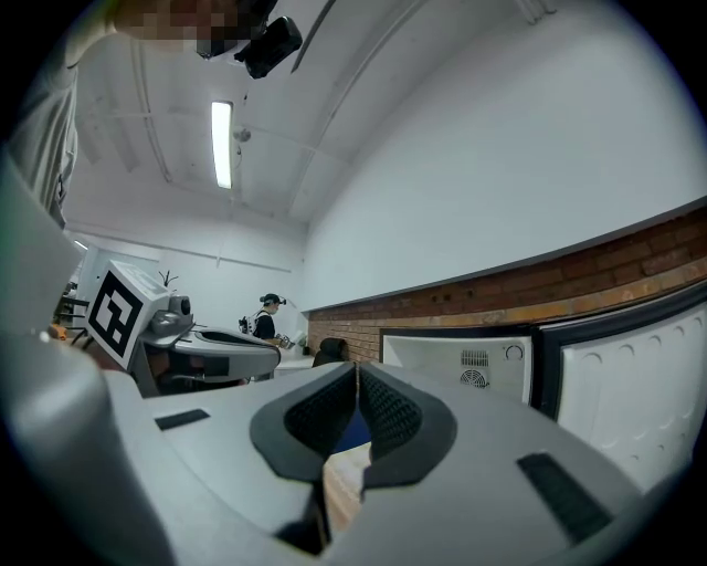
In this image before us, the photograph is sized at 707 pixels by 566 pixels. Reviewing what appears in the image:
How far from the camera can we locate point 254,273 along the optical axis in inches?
102.02

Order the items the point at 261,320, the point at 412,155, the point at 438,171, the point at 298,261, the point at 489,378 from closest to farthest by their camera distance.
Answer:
the point at 489,378, the point at 438,171, the point at 412,155, the point at 261,320, the point at 298,261

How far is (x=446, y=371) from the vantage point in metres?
0.476

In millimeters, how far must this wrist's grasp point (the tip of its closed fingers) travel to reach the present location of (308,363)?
2146

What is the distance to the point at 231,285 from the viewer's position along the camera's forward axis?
2360 mm

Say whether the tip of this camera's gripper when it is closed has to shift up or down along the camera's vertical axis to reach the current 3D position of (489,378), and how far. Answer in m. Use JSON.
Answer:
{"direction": "down", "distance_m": 0.220}

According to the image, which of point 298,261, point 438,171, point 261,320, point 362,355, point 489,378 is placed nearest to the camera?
point 489,378

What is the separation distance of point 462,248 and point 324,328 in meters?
1.868

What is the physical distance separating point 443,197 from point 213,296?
10.292 ft

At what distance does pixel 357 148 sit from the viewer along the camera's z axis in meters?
1.635

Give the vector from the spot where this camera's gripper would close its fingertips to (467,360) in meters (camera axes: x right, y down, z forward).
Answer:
(0.345, 0.192, 0.319)

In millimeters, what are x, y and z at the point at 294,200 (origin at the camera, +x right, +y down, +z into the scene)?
(-1033, -1329, 2526)

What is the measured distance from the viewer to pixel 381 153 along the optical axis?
4.039 ft

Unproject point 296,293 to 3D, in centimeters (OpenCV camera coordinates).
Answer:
(-108.4, 23.2, 290.9)

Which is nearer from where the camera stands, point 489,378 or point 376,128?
point 489,378

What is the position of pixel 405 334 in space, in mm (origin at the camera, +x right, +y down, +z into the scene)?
(129, 140, 415)

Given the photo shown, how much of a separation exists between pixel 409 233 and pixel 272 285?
2.573 meters

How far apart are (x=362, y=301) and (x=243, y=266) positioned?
7.511 ft

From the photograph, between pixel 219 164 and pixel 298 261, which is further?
pixel 298 261

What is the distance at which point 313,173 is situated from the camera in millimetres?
2003

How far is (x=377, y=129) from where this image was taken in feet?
4.524

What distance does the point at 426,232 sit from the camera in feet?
2.480

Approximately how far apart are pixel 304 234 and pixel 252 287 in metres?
1.403

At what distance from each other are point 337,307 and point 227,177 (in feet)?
7.041

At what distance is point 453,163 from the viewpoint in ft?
2.094

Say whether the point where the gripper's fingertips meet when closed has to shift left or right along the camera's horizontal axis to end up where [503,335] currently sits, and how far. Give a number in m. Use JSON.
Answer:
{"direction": "right", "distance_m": 0.246}

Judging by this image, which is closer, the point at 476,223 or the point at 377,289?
the point at 476,223
